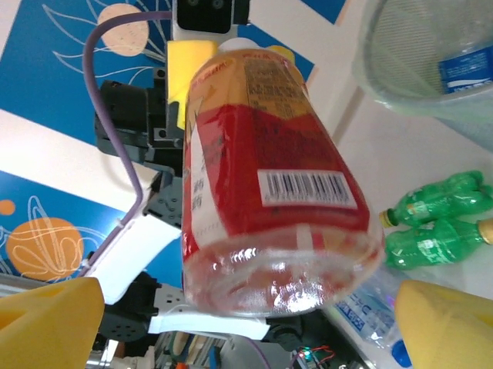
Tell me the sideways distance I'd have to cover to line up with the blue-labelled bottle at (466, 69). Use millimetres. right 228
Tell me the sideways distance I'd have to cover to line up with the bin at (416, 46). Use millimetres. right 192
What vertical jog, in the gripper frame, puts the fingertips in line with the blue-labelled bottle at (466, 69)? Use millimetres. up 39
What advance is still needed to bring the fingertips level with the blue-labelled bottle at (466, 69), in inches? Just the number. 10.6
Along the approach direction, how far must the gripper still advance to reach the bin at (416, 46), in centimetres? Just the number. 31.2
